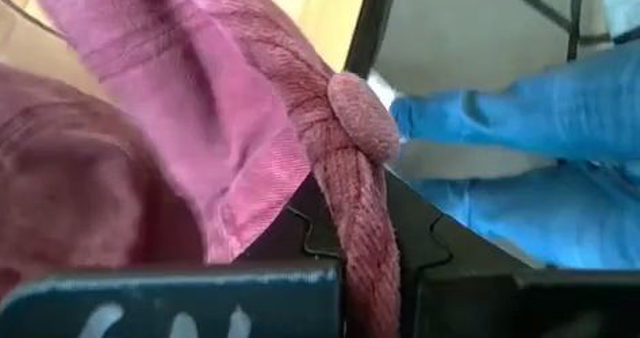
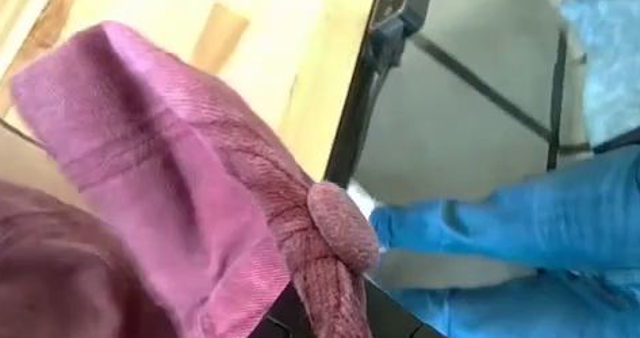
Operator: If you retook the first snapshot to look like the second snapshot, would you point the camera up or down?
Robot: up
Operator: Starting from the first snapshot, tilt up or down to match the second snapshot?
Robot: up
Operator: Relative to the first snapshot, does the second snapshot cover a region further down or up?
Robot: up
